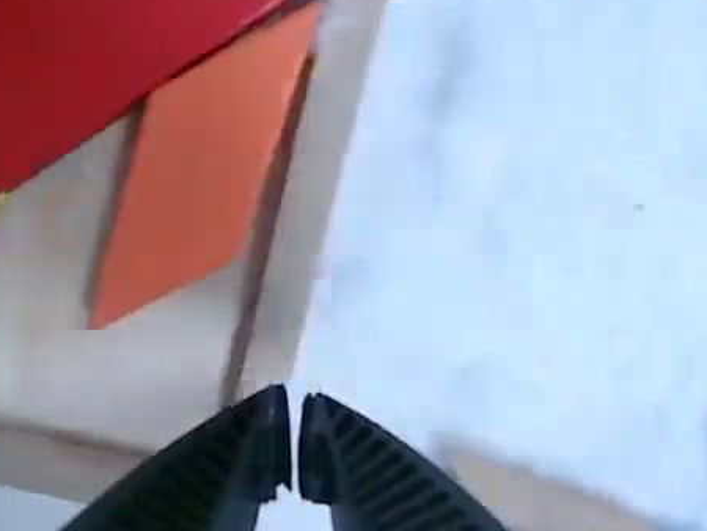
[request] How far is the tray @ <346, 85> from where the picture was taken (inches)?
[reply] It's 5.3 inches away.
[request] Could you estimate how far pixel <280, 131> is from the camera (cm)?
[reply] It's roughly 13.2 centimeters from the lens.
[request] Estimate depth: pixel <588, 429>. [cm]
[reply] I'd say 15.3 centimeters.
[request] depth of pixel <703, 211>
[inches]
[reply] I'd estimate 5.6 inches.
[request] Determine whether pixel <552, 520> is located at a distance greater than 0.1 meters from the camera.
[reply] Yes.
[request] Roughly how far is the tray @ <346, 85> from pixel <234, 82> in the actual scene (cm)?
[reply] Approximately 2.1 centimeters.
